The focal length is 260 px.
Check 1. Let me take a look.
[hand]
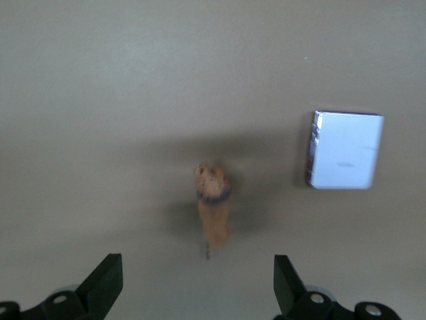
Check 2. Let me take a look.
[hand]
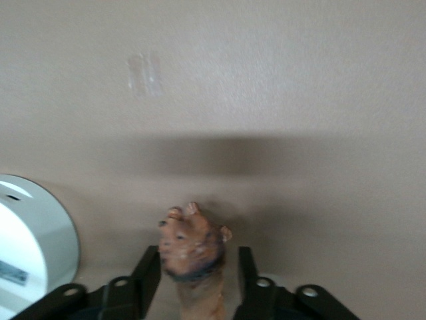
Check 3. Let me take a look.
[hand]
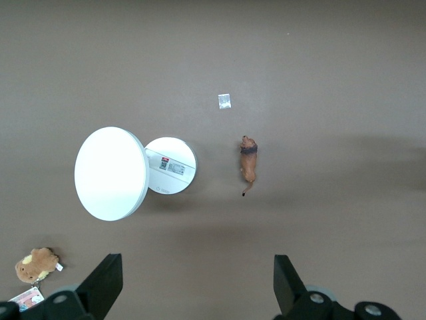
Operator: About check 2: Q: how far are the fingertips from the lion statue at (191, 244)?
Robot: 4.8 cm
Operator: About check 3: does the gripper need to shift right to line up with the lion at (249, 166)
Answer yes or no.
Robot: Yes
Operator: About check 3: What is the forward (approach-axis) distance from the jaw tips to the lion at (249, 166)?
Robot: 34.4 cm
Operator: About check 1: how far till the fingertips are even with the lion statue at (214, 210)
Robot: 7.6 cm
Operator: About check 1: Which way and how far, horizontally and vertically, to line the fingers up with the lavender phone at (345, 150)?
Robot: Right 14.8 cm / up 6.5 cm
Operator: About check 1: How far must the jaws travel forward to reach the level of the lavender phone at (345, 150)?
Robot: 11.4 cm
